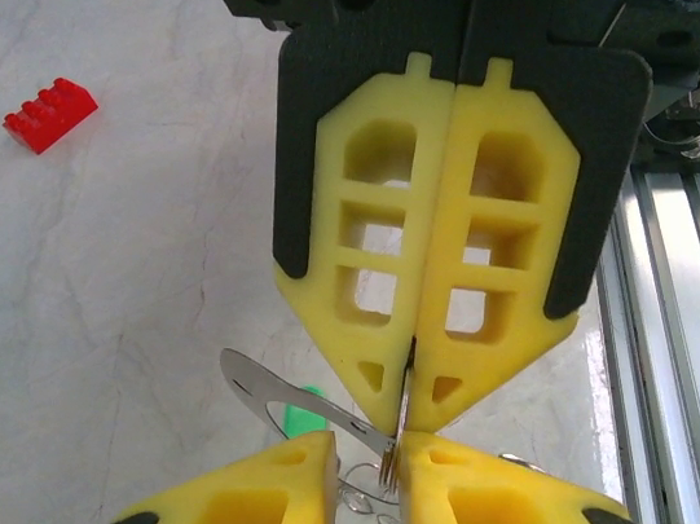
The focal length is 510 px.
Can you tell me the distance from the gripper's fingers to the aluminium rail? I need it in centimeters. 26.6 cm
Can you tell me the distance from the gripper's fingers to the red brick? I need it in centimeters. 43.1 cm
